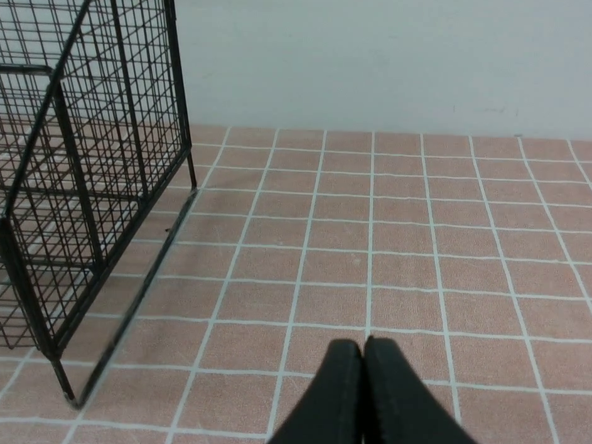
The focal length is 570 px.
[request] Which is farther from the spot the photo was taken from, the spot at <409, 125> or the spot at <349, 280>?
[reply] the spot at <409, 125>
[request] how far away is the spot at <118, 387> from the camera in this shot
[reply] approx. 14.6 inches
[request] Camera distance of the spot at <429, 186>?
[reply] approx. 22.9 inches
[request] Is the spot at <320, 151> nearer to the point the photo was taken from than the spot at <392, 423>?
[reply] no
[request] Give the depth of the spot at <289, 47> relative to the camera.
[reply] approx. 26.2 inches
